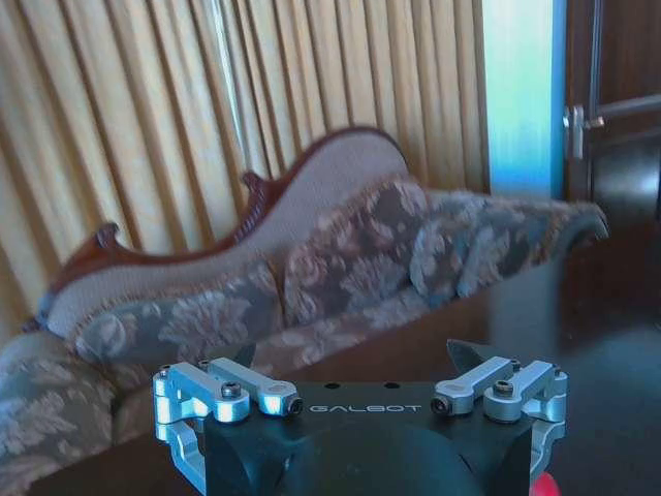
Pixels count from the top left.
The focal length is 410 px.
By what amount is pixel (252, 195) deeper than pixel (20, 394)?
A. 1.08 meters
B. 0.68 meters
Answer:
B. 0.68 meters
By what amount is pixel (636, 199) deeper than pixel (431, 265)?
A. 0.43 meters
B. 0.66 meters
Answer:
B. 0.66 meters
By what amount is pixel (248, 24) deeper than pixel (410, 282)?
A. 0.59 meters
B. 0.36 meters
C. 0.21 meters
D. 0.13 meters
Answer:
B. 0.36 meters
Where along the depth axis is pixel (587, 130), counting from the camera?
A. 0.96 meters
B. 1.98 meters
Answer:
B. 1.98 meters
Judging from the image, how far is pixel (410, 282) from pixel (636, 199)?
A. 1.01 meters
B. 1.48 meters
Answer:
B. 1.48 meters
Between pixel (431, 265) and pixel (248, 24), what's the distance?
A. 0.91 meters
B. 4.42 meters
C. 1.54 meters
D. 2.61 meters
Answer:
C. 1.54 meters
